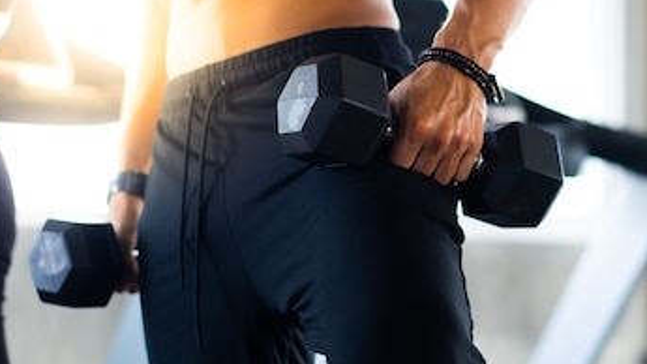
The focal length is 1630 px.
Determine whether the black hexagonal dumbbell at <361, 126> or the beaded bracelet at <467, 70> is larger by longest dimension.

Going with the black hexagonal dumbbell.

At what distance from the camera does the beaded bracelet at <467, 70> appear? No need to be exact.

Depth: 1.6 metres.

